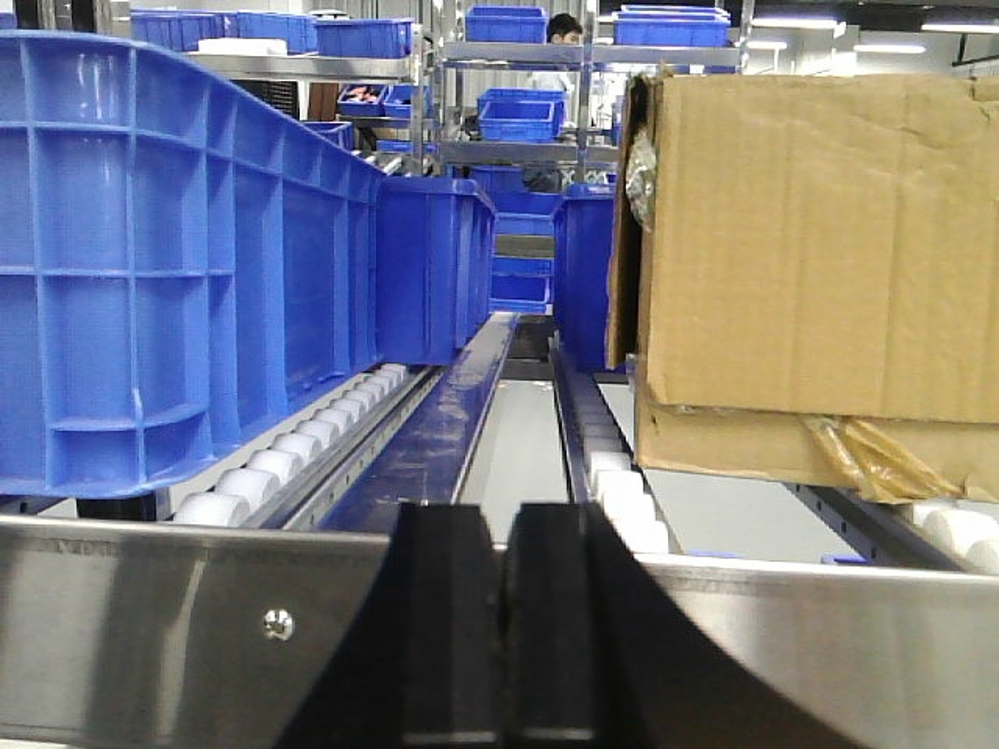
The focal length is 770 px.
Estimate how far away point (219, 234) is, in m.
0.330
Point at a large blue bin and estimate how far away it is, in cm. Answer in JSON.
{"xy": [172, 264], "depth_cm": 29.8}
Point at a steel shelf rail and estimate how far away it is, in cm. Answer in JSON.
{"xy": [188, 624], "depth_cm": 23.6}
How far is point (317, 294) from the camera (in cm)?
50.5
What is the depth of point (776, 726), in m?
0.066
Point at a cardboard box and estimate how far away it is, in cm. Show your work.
Position in the image: (810, 264)
Edges: (802, 77), (802, 482)
Size in the image = 482 − 77 = 405 px
True size ≈ 19.2 cm
Depth = focal length × true size / size in the image = 770 × 19.2 / 405 = 36.5 cm
